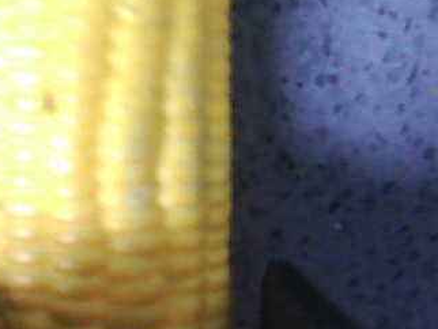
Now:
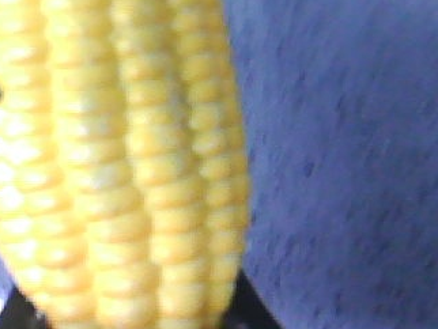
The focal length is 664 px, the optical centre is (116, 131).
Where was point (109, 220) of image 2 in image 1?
moved
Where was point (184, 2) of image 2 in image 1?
moved
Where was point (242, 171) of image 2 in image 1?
moved
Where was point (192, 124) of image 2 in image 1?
moved
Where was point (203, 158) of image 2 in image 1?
moved
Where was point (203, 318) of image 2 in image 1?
moved
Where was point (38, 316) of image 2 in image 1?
on the gripper
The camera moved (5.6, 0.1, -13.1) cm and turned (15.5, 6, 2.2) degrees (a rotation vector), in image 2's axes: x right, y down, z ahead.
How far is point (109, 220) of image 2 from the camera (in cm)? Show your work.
In image 1: it moved, so can't triangulate
Depth by eye ~ 8.9 cm
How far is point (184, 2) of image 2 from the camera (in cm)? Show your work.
In image 1: it moved, so can't triangulate
Depth by eye ~ 9.0 cm
